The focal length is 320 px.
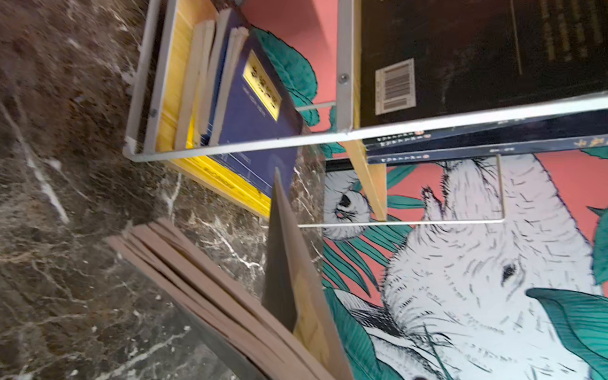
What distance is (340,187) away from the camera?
41.14 inches

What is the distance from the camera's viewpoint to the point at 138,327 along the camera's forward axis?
283mm

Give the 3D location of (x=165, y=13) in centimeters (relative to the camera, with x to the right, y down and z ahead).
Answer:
(-14.8, -17.3, 34.0)

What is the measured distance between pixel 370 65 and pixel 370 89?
2.3 cm

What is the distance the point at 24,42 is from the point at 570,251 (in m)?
1.05

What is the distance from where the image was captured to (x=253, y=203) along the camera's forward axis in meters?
0.43

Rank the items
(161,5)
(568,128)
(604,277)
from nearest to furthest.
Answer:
(568,128), (161,5), (604,277)

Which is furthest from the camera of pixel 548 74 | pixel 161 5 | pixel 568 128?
pixel 161 5

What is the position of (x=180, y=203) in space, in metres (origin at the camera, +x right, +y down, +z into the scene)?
(-0.143, 0.015, 0.354)

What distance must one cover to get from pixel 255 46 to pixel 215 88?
67mm

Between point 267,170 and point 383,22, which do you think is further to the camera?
point 267,170

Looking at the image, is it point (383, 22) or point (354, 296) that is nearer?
point (383, 22)

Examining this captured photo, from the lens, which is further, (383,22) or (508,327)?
(508,327)

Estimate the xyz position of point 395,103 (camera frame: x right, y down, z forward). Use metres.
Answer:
(0.068, -0.061, 0.250)

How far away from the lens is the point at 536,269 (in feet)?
2.65

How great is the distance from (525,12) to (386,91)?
0.10 meters

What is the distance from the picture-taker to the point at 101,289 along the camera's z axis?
251 millimetres

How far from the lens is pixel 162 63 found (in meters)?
0.30

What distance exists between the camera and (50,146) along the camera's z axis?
0.23 m

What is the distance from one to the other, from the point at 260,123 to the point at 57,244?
23.2cm

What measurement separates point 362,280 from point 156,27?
79.1 centimetres

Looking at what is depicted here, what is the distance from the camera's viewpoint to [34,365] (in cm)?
19.8

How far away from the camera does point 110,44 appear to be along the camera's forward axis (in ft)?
0.93
